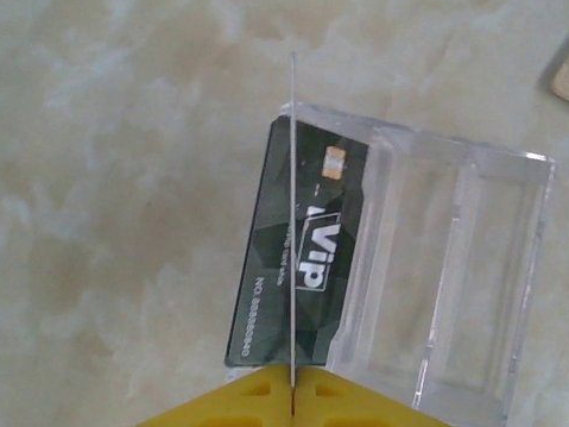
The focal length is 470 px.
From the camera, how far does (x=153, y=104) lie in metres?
0.235

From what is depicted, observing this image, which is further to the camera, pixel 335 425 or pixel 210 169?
pixel 210 169

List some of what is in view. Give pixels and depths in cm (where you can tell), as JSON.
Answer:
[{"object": "thin dark credit card", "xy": [263, 253], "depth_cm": 15.8}, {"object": "clear stand", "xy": [453, 277]}]

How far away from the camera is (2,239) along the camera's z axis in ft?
0.796

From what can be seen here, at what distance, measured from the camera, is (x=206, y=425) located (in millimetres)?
70

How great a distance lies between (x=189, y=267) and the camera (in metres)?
0.229

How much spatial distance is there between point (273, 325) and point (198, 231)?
8.3 centimetres

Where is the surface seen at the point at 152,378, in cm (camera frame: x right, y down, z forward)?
(-6.5, 8.1, 22.9)

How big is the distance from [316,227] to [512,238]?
0.332ft

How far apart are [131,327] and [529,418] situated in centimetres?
19.1

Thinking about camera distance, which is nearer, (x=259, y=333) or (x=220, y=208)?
(x=259, y=333)

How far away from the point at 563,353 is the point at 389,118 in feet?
0.434

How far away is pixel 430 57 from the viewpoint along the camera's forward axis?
0.218m

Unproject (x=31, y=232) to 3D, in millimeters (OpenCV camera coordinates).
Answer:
(-130, 10, 241)

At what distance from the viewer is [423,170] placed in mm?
215

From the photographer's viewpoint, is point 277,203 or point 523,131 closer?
point 277,203

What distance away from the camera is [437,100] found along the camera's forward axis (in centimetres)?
21.7

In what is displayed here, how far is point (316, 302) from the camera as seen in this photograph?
0.555 feet
